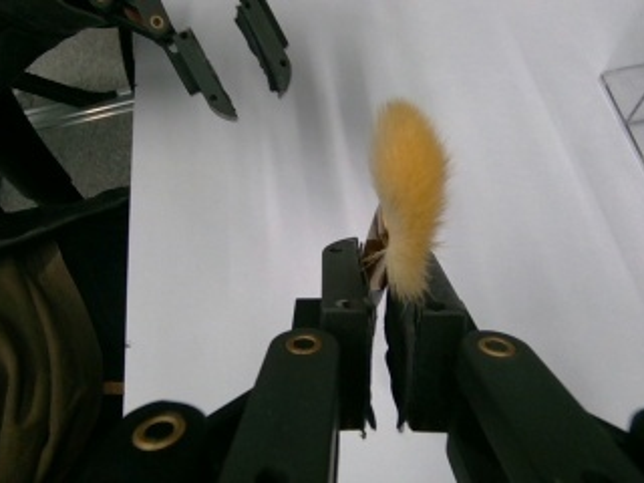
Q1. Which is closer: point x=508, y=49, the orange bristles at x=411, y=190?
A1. The orange bristles at x=411, y=190 sits closer.

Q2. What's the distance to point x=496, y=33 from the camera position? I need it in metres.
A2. Roughly 0.301 m from the viewpoint.

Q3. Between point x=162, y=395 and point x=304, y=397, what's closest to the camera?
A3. Point x=304, y=397 is in front.

